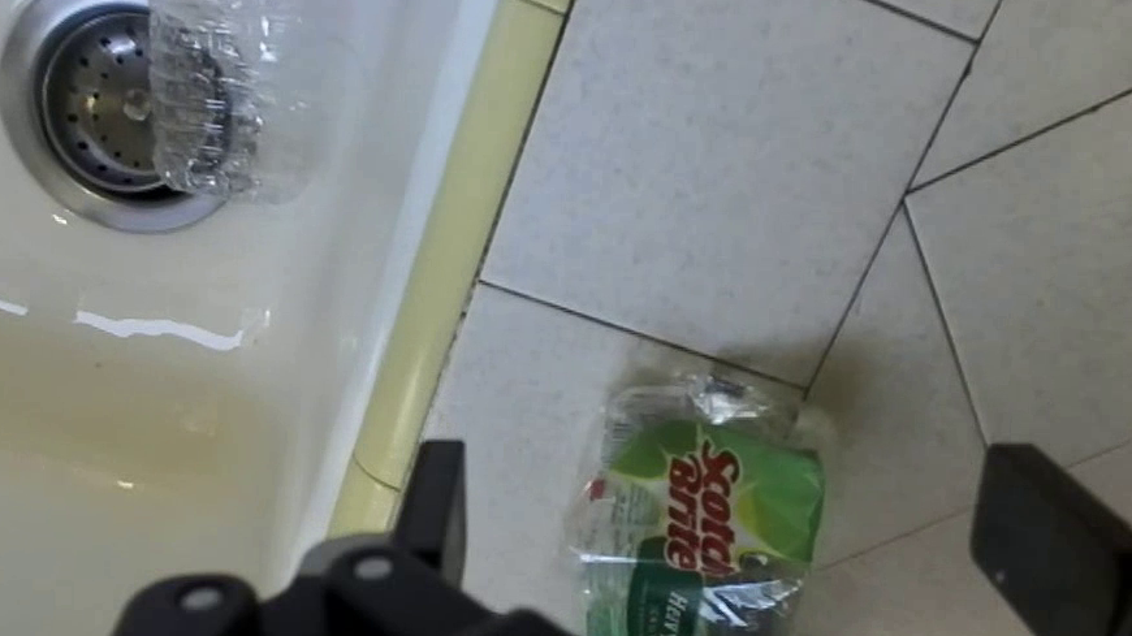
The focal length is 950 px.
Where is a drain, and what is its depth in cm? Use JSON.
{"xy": [100, 96], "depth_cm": 44.1}
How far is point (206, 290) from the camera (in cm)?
47.1
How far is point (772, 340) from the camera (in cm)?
28.7
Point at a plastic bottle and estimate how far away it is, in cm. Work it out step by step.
Pixel: (242, 60)
Edge pixels: (152, 52), (335, 52)
Span in the image = 335 - 152 = 183 px
True span: about 8.0 cm
Depth = focal length * true span / span in the image = 950 * 8.0 / 183 = 41.5 cm
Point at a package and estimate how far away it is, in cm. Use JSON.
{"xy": [692, 528], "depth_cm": 27.6}
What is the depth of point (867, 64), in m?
0.26
